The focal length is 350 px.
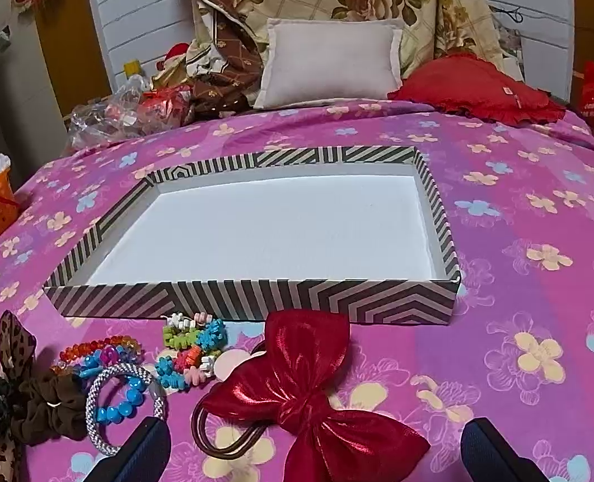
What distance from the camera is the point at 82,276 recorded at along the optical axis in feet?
0.971

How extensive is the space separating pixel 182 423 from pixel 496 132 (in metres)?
0.630

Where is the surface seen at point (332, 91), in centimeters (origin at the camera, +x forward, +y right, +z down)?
(89.8, 9.3, -42.4)

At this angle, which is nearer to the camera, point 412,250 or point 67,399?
point 67,399

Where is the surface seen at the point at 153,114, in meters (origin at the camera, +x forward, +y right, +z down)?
(0.946, -0.428, -0.406)

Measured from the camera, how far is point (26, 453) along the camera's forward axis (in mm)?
151

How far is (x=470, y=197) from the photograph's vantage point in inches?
13.13

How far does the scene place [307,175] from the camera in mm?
397

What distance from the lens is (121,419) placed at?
0.168 meters

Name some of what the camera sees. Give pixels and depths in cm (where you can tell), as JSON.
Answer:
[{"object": "striped shallow box", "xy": [252, 301], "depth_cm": 20.8}, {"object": "brown scrunchie", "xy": [50, 413], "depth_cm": 16.0}, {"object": "shiny red bow", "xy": [313, 419], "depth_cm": 13.9}, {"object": "white-and-blue ring", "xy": [123, 407]}]

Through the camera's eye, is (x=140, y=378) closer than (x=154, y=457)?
No

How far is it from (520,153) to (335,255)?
0.392 metres

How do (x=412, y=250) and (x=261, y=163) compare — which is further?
(x=261, y=163)

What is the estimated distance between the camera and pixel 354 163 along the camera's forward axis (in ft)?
1.246

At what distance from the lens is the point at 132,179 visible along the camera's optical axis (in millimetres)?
511

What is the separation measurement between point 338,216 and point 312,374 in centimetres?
18.4

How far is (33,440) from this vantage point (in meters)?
0.156

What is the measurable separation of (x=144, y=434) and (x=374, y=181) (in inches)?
13.34
